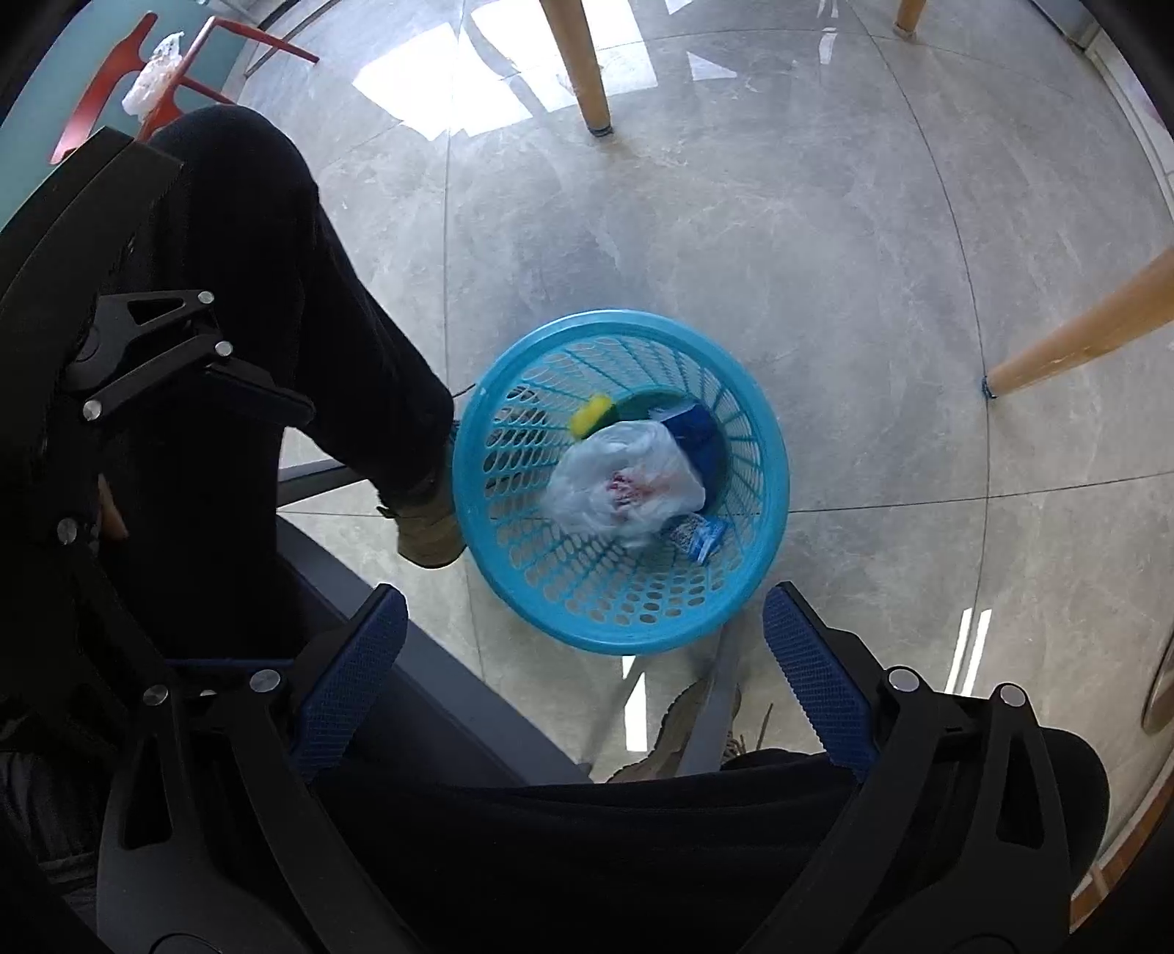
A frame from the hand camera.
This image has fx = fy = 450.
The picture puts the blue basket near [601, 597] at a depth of 0.413 m.
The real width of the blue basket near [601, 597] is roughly 0.271 m.
